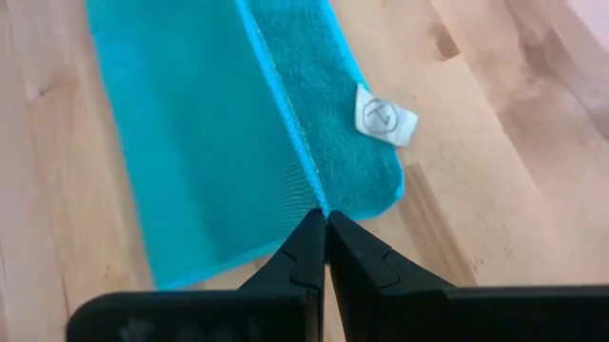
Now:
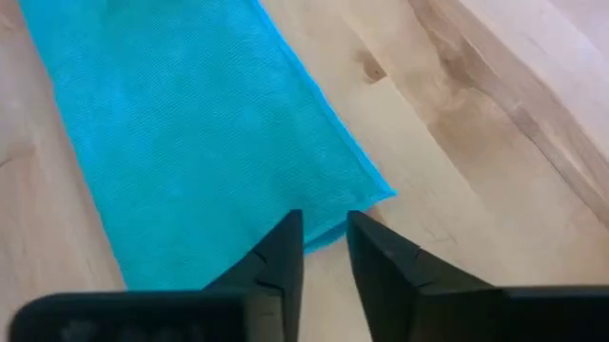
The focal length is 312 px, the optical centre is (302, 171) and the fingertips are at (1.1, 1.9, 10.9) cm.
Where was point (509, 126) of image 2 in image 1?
[585, 123]
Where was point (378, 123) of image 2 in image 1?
[443, 102]
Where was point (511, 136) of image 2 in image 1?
[585, 134]
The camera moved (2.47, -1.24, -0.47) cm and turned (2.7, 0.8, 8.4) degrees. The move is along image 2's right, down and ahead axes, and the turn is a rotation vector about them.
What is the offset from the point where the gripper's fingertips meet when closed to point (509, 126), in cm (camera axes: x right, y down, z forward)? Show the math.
In image 1: (585, 123)
Lens distortion: small
Without the rotation = (585, 123) rotated by (-2.7, -0.8, -8.4) degrees = (566, 99)
Shift in x = 566 - 509 = 57 px
Pixels from centre = 566 - 302 = 264 px
Depth = (focal length * move right - pixels from centre * move ahead) / shift = (312 * 2.47 - 264 * (-0.47)) / 57 = (770.64 - (-124.08)) / 57 = 894.72 / 57 = 15.7 cm
Right of the camera = (x - centre x) * depth / focal length = (509 - 302) * 15.7 / 312 = 10.4 cm
Down from the camera = (y - centre y) * depth / focal length = (126 - 171) * 15.7 / 312 = -2.3 cm
From the fingertips = (right, down, depth) - fingertips = (10.4, -2.3, 15.7) - (1.1, 1.9, 10.9) = (9.3, -4.2, 4.8) cm
Is that point where the fingertips would close? no
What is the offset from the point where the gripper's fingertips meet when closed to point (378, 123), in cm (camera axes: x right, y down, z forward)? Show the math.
In image 1: (443, 102)
Lens distortion: small
Without the rotation = (443, 102) rotated by (-2.7, -0.8, -8.4) degrees = (426, 98)
Shift in x = 426 - 378 = 48 px
Pixels from centre = 426 - 302 = 124 px
Depth = (focal length * move right - pixels from centre * move ahead) / shift = (312 * 2.47 - 124 * (-0.47)) / 48 = (770.64 - (-58.28)) / 48 = 828.92 / 48 = 17.3 cm
Right of the camera = (x - centre x) * depth / focal length = (378 - 302) * 17.3 / 312 = 4.2 cm
Down from the camera = (y - centre y) * depth / focal length = (123 - 171) * 17.3 / 312 = -2.7 cm
From the fingertips = (right, down, depth) - fingertips = (4.2, -2.7, 17.3) - (1.1, 1.9, 10.9) = (3.1, -4.6, 6.4) cm
Is that point where the fingertips would close? no
